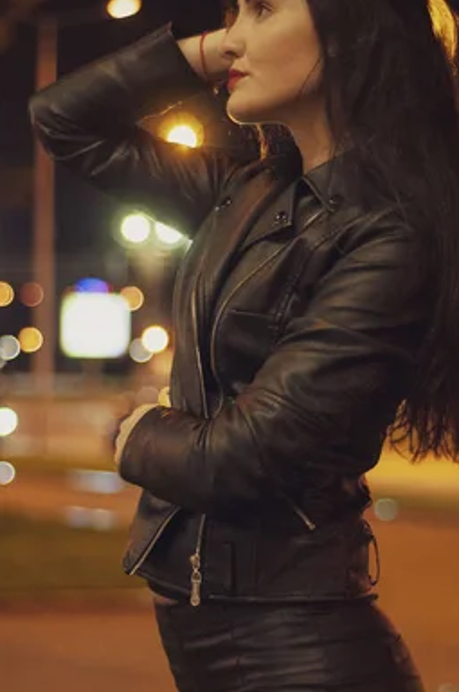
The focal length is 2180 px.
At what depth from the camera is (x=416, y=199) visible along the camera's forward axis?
9.15 feet

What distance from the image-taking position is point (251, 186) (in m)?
2.99

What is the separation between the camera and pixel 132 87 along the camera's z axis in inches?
127

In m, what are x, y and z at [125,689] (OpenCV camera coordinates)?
(-0.53, 1.74, 11.01)

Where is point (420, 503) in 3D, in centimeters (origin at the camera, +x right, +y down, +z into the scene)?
(218, 180, 2490)

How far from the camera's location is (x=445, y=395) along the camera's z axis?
293cm

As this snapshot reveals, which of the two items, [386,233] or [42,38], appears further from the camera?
[42,38]

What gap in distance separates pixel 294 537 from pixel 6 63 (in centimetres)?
3801

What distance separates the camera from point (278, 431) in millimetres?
2668

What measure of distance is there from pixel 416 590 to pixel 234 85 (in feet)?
44.3

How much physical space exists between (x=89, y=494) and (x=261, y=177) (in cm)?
2351

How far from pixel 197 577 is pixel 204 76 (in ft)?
2.76

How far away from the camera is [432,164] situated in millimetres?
2848

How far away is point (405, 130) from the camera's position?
286 centimetres

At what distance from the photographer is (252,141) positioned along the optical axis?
3.27 m

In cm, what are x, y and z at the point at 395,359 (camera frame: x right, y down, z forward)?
(21, 2, 274)

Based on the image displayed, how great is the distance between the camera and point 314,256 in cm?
277

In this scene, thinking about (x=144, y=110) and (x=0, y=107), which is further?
(x=0, y=107)

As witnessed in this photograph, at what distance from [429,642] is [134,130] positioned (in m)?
10.2

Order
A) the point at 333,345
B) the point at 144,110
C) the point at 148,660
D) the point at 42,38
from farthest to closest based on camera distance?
the point at 42,38 → the point at 148,660 → the point at 144,110 → the point at 333,345

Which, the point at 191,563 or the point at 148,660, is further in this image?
the point at 148,660

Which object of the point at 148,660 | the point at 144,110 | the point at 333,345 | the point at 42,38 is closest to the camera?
the point at 333,345

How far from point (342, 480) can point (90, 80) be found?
2.60 ft
